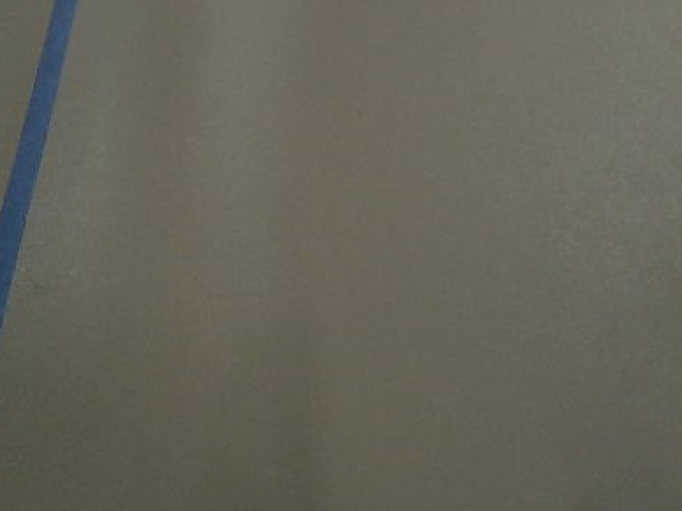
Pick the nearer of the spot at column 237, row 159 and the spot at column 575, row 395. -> The spot at column 575, row 395
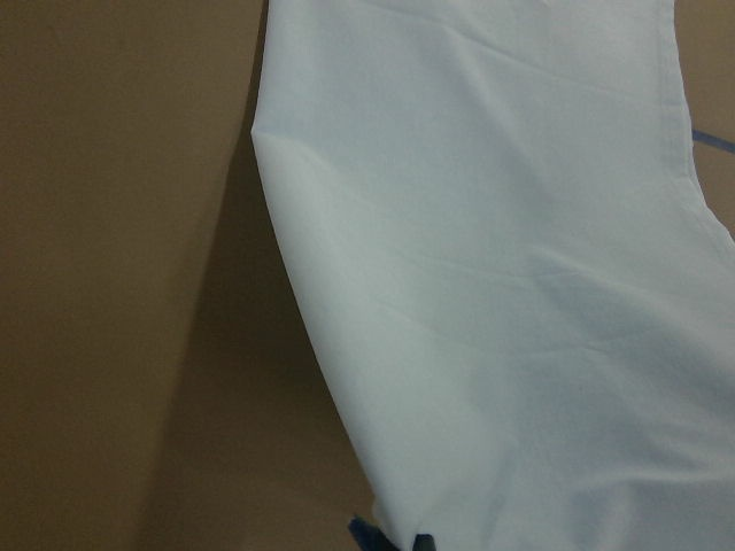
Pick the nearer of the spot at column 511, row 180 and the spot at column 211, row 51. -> The spot at column 211, row 51
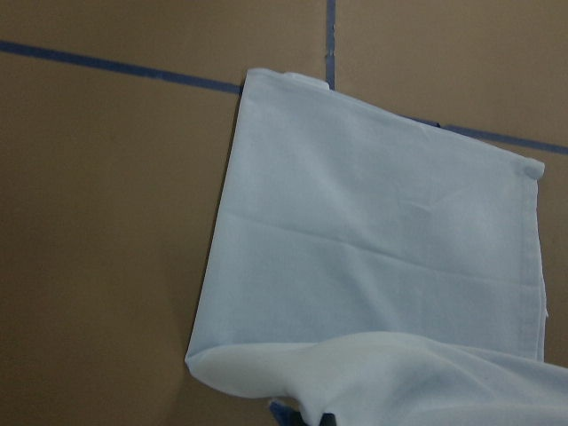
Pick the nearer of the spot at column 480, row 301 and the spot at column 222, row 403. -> The spot at column 222, row 403
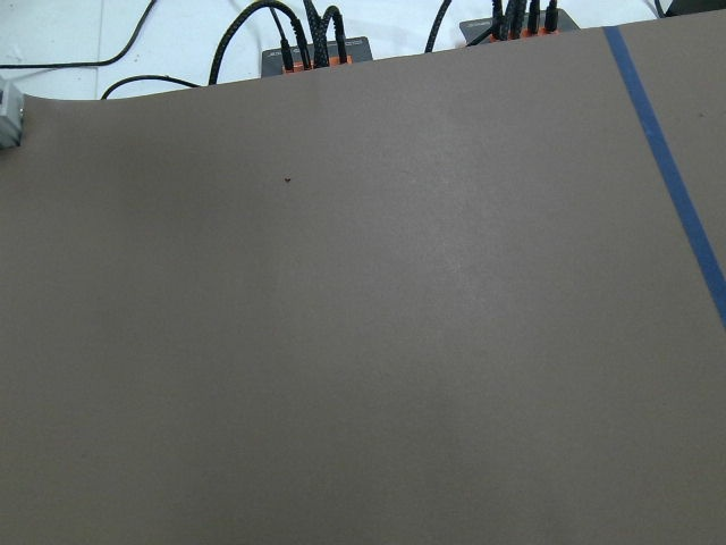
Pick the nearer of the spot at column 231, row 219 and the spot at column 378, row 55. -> The spot at column 231, row 219
